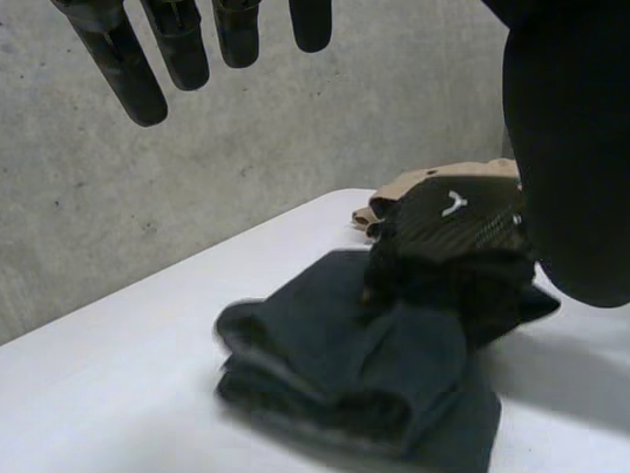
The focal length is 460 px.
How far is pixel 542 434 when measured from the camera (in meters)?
0.31

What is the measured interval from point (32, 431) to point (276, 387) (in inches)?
9.83

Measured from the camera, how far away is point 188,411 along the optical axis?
15.89 inches

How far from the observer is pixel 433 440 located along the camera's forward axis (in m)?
0.30

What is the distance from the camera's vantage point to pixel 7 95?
1.899ft

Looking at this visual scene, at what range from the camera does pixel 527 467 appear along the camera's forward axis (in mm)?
290

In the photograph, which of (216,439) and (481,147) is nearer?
(216,439)

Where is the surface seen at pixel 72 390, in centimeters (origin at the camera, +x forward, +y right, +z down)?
(47.1, -24.5, 15.5)

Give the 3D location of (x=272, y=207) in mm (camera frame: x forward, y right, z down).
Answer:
(908, -82, -58)

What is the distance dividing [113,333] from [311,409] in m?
0.35

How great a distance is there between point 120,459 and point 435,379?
0.836ft

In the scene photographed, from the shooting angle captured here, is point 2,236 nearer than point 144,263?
Yes

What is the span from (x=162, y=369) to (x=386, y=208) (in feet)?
1.13

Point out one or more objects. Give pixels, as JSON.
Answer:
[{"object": "crumpled garment", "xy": [338, 353]}]

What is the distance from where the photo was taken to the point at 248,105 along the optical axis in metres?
0.84

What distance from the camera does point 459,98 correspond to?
1.37 m

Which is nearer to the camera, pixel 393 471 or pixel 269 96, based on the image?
pixel 393 471

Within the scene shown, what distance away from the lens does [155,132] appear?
72.0 centimetres
